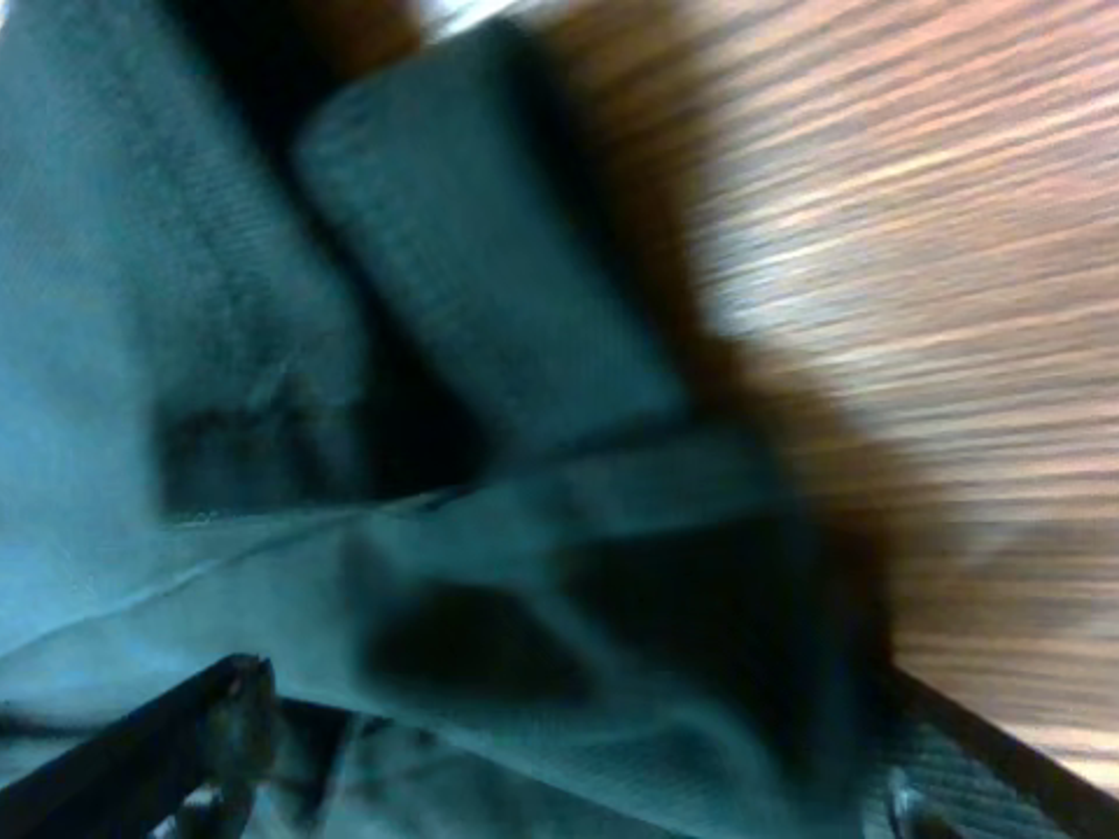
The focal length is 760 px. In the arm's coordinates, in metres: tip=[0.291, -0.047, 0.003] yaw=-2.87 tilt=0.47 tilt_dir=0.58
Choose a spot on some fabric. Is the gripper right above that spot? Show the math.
Fabric: at (259, 406)
Spot straight below the gripper: (560, 694)
Offset right in the picture: about -0.048 m
Offset up in the picture: about 0.026 m
Picture right, in the arm's axes = (cos(yaw), sin(yaw)) = (cos(-2.87), sin(-2.87)) = (-0.963, -0.268)
Picture up, in the arm's axes = (-sin(yaw), cos(yaw)) = (0.268, -0.963)
Move = offset right * picture right + offset up * picture up = -0.048 * (-0.963, -0.268) + 0.026 * (0.268, -0.963) = (0.053, -0.012) m
New position = tip + move = (0.291, -0.047) + (0.053, -0.012) = (0.344, -0.059) m
Length of the move = sqrt(0.053^2 + (-0.012)^2) = 0.054 m
Lined up (within 0.02 m)? 0.054 >= 0.02, so no
